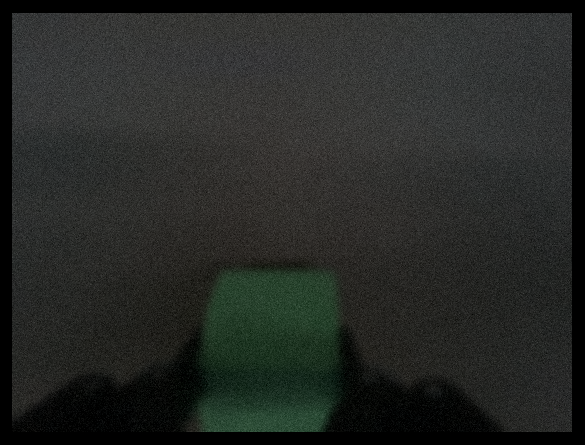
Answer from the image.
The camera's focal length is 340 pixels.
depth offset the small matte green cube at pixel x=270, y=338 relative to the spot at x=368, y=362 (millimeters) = -83
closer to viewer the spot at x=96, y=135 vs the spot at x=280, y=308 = spot at x=280, y=308
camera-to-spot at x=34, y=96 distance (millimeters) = 160
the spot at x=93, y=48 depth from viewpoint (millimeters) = 155
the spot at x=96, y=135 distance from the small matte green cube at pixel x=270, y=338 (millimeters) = 130
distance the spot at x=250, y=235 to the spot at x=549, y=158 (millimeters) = 168
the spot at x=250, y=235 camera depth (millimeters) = 186
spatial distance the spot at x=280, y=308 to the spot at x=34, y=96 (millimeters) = 152
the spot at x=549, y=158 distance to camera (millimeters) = 184
